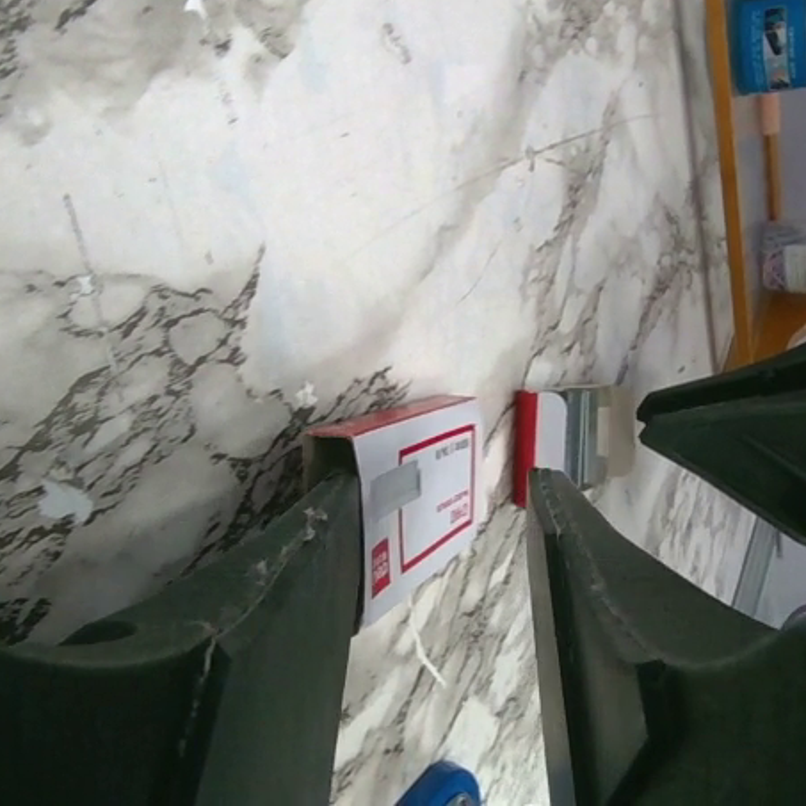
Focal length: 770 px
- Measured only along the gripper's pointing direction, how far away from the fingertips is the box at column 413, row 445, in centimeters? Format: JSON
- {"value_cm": 2.0}
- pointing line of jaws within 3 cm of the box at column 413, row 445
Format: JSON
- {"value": true}
